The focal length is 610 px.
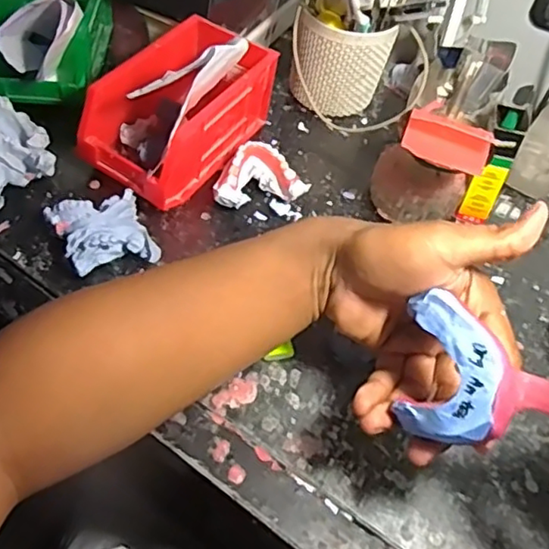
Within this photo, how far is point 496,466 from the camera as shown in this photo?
44.9 cm

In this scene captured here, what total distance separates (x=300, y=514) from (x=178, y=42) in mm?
381

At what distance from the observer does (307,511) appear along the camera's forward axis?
416 millimetres

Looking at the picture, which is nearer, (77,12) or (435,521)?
(435,521)

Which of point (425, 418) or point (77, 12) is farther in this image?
point (77, 12)

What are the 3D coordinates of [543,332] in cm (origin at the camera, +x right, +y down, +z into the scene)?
(20.2, 3.7, 51.1)

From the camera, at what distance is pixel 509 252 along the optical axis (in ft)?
1.17

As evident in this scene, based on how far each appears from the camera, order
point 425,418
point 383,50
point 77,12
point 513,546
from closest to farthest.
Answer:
point 425,418 < point 513,546 < point 77,12 < point 383,50

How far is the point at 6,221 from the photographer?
482mm

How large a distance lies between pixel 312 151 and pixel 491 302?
25.9cm

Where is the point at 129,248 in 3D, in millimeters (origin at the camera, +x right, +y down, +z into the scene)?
(-114, -22, 470)

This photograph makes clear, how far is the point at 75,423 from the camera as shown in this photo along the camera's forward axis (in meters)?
0.36

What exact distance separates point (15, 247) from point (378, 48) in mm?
365

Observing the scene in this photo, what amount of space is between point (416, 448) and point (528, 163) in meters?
0.34

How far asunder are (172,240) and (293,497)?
0.675 feet

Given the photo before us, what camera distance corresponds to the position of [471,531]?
0.43 meters

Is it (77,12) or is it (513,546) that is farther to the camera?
(77,12)

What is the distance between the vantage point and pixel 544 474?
45.3 cm

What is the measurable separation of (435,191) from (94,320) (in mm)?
301

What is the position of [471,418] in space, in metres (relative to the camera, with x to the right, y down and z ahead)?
(0.096, 0.066, 0.340)

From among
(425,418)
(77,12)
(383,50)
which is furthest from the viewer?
(383,50)

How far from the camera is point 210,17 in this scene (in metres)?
0.56

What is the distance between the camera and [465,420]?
342 millimetres
